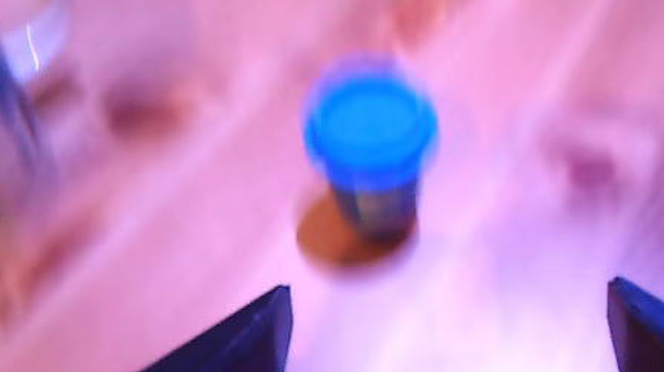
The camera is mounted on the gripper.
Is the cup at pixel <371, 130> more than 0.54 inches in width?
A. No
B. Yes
B
